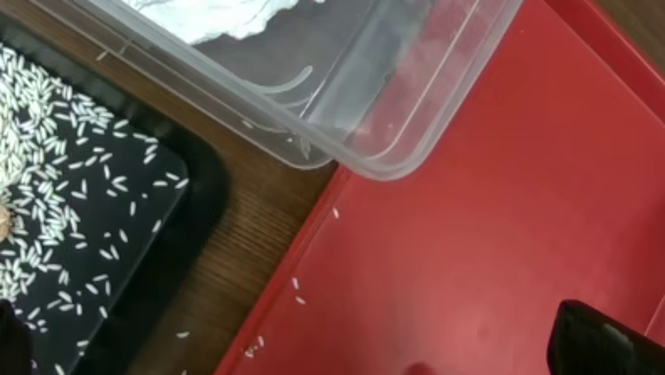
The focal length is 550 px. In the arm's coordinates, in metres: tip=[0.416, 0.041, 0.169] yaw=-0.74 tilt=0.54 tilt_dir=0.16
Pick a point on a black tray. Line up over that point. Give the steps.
Black tray: at (167, 226)
Where the gripper would land: (158, 190)
Gap right in the image: about 0.004 m
Gap up in the image: about -0.018 m
Image right, in the arm's axes = (cos(yaw), sin(yaw)) = (cos(-0.74), sin(-0.74)) = (0.738, -0.674)
Image up, in the arm's axes = (-sin(yaw), cos(yaw)) = (0.674, 0.738)
Move = gap right * image right + gap up * image up = 0.004 * (0.738, -0.674) + (-0.018) * (0.674, 0.738) = (-0.009, -0.016) m
Target = tip + move = (0.416, 0.041) + (-0.009, -0.016) = (0.407, 0.025) m
Distance to move = sqrt((-0.009)^2 + (-0.016)^2) = 0.018 m
Lined up before moving (within 0.02 m)? 0.018 < 0.02, so yes
